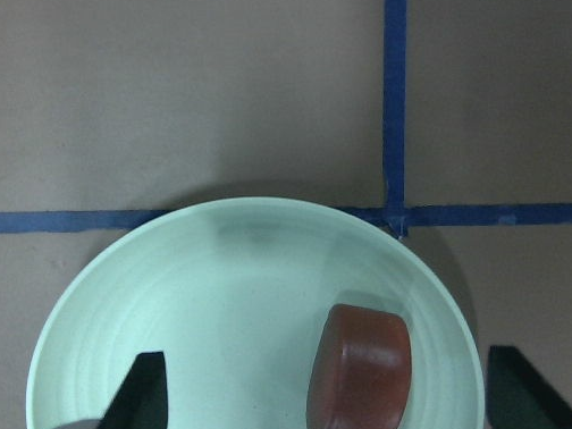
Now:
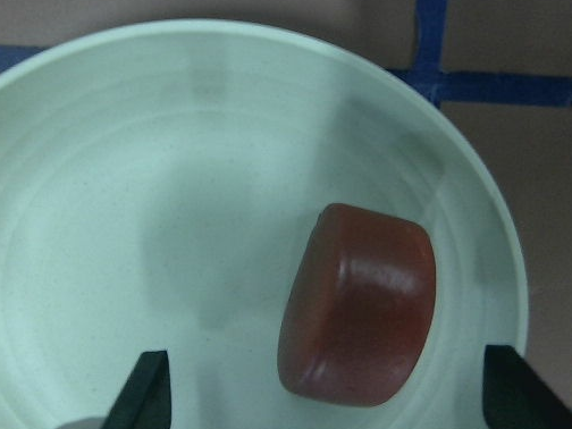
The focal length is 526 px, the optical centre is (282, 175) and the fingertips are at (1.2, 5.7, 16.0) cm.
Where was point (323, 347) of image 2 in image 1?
[335, 408]
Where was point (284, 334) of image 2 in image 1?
[309, 400]
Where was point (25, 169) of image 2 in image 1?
[126, 292]
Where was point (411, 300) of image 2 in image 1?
[393, 371]
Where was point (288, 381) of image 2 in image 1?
out of view
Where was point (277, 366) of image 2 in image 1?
[305, 424]
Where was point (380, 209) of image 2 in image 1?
[371, 306]
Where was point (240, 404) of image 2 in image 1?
out of view
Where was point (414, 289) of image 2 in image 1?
[395, 364]
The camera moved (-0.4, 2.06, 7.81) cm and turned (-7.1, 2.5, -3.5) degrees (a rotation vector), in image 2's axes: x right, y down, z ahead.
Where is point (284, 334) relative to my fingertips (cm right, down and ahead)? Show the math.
Same point in image 1: (309, 400)
Lens distortion: small, but the shift is too small to rely on once the turn is undone
Estimated depth: about 17.0 cm
Right of the camera = (x - centre x) * depth / focal length = (284 - 282) * 17.0 / 526 = 0.1 cm
Down from the camera = (y - centre y) * depth / focal length = (334 - 175) * 17.0 / 526 = 5.1 cm
From the fingertips = (right, down, depth) - fingertips = (0.1, 5.1, 17.0) - (1.2, 5.7, 16.0) = (-1.1, -0.6, 1.0) cm
Between the fingers? maybe
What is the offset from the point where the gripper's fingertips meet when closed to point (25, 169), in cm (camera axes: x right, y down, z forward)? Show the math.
Same point in image 1: (126, 292)
Lens distortion: small
Without the rotation = (126, 292) rotated by (7.1, -2.5, 3.5) degrees = (99, 216)
Disparity in x = 99 - 25 = 74 px
Pixels from centre = 99 - 282 = -183 px
Depth = (focal length * move right - pixels from centre * move ahead) / disparity = (526 * (-0.4) - (-183) * 7.81) / 74 = (-210.4 - (-1429.23)) / 74 = 1218.83 / 74 = 16.5 cm
Right of the camera = (x - centre x) * depth / focal length = (25 - 282) * 16.5 / 526 = -8.1 cm
Down from the camera = (y - centre y) * depth / focal length = (169 - 175) * 16.5 / 526 = -0.2 cm
From the fingertips = (right, down, depth) - fingertips = (-8.1, -0.2, 16.5) - (1.2, 5.7, 16.0) = (-9.3, -5.9, 0.5) cm
Between the fingers? no
